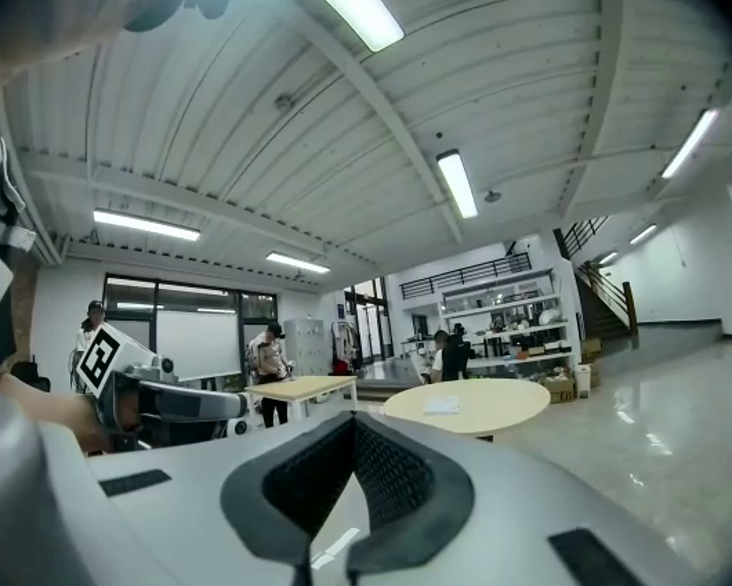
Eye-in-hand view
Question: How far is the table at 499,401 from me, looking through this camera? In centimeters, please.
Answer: 93.0

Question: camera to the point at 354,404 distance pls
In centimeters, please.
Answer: 241.9

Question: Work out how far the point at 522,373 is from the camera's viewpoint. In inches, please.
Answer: 110.3

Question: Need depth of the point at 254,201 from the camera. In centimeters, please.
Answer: 219.1

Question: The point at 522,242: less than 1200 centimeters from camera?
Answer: Yes

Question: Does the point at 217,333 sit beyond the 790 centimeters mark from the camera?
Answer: No

